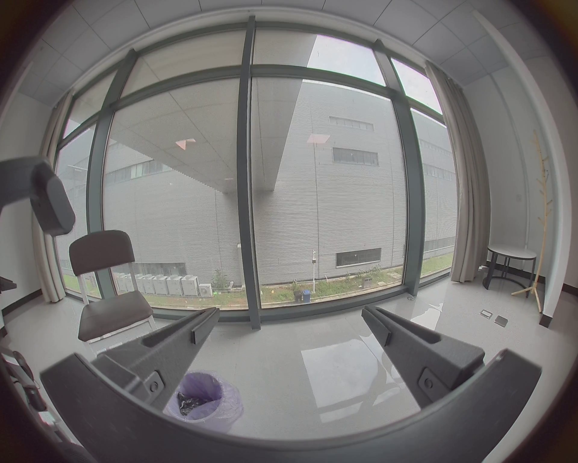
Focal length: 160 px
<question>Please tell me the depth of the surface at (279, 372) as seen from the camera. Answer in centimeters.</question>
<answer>About 65.6 centimeters.</answer>
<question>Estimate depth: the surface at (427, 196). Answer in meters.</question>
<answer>About 1.114 meters.</answer>
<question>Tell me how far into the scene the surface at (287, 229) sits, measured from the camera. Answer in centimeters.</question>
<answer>About 106.4 centimeters.</answer>
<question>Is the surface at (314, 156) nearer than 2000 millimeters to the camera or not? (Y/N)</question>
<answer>Y.</answer>
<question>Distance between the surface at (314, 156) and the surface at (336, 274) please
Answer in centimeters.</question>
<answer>About 87.3 centimeters.</answer>
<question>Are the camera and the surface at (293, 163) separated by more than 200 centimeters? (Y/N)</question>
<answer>N.</answer>
